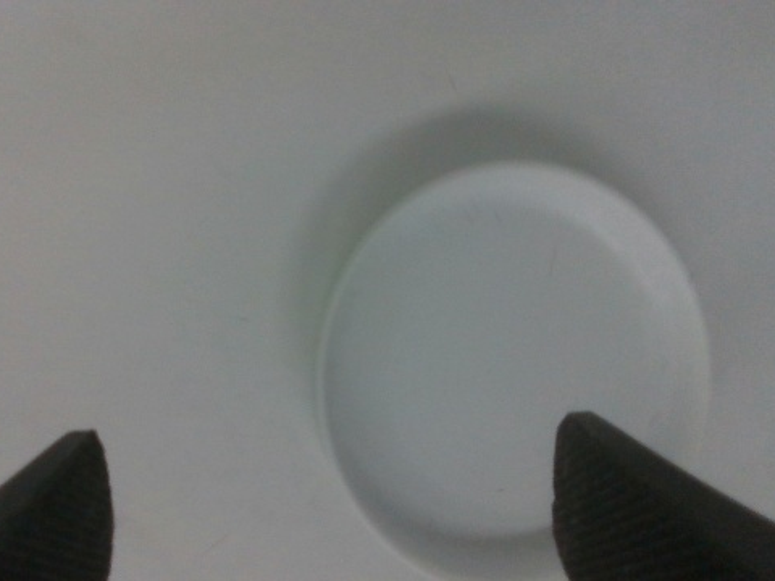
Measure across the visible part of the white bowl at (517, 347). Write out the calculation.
Actual size ≈ 19.3 cm
Opposite edges: (354, 494), (661, 235)
Size in the image = √((661 − 354)² + (494 − 235)²) = 402 px
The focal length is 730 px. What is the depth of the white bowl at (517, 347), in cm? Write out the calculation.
Depth = focal length × actual size ÷ size in the image = 730 × 19.3 ÷ 402 = 35.0 cm
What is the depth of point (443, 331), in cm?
33.6
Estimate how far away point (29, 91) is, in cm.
30.9
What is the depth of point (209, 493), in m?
0.319
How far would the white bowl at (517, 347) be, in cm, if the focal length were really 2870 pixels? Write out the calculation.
Depth = focal length × actual size ÷ size in the image = 2870 × 19.3 ÷ 402 = 137.8 cm
